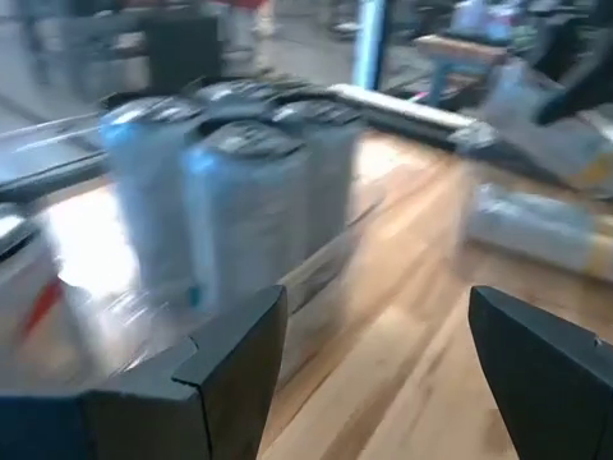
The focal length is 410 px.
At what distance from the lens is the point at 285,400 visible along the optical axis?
0.846ft

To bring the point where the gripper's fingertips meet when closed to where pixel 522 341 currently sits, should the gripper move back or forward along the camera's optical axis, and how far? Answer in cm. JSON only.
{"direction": "back", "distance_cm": 3.1}

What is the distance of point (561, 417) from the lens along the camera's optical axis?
0.065m

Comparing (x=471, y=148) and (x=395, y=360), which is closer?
(x=395, y=360)

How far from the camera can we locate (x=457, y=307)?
13.00 inches

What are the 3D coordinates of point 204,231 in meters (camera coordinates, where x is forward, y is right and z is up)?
(0.206, -0.049, -0.001)

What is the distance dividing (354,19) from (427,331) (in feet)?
17.807

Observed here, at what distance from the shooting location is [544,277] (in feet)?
1.192

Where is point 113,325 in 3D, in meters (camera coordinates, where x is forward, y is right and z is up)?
(0.304, -0.136, -0.067)

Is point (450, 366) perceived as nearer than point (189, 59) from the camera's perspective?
Yes

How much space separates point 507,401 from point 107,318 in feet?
0.964

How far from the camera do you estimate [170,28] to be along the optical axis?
3.147m

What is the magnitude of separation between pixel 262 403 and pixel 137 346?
0.231 meters

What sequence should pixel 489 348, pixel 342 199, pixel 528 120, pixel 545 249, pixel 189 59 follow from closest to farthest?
pixel 489 348 → pixel 342 199 → pixel 528 120 → pixel 545 249 → pixel 189 59

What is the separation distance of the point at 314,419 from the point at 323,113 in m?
0.180

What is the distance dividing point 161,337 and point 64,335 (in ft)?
0.507

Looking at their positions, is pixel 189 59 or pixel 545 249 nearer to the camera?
pixel 545 249

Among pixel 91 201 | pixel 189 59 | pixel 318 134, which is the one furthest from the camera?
pixel 189 59

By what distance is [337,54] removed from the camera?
4.708 m

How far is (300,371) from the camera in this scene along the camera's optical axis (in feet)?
0.907

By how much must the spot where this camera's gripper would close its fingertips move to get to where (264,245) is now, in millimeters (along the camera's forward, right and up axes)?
(92, -40, 12)

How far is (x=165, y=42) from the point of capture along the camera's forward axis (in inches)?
124.45

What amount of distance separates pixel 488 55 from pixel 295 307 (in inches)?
57.86

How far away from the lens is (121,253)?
0.375m

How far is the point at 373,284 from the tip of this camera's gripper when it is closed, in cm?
24.7

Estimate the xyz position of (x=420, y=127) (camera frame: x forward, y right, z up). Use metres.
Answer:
(0.635, 0.180, 0.161)

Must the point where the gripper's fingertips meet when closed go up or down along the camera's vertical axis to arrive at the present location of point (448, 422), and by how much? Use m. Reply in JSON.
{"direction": "down", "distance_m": 0.099}
